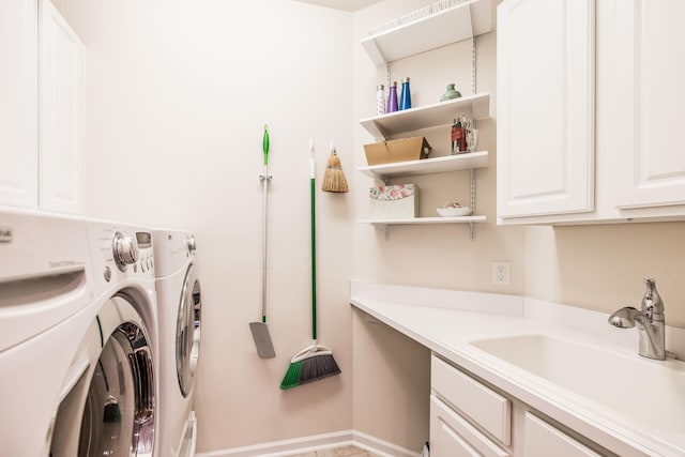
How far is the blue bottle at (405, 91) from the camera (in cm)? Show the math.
Opposite edges: (405, 78), (406, 109)
True span ≈ 17.2 cm
Apparent span = √((406 − 405)² + (109 − 78)²) = 31 px
Focal length ≈ 320 px
Distance from the camera = focal length × true span / apparent span = 320 × 17.2 / 31 = 177.5 cm
